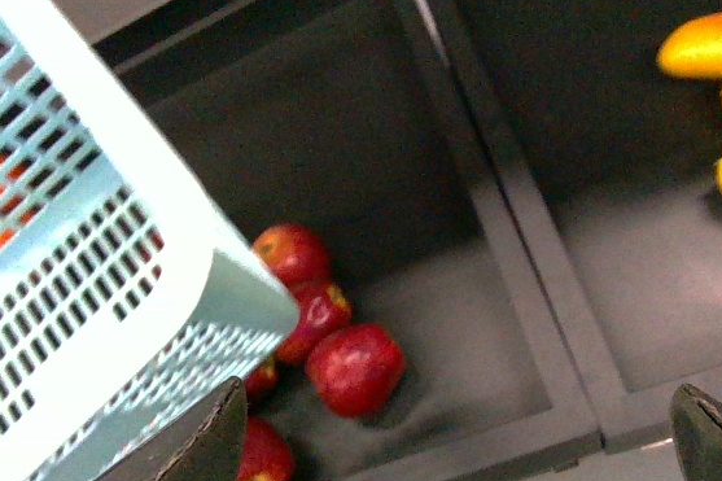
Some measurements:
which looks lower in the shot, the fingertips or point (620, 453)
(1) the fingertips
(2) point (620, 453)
(2) point (620, 453)

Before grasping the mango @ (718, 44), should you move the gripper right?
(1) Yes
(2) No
(1) Yes

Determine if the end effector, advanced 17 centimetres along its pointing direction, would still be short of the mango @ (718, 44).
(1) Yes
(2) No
(1) Yes

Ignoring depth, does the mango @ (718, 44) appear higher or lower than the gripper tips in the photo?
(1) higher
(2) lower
(1) higher

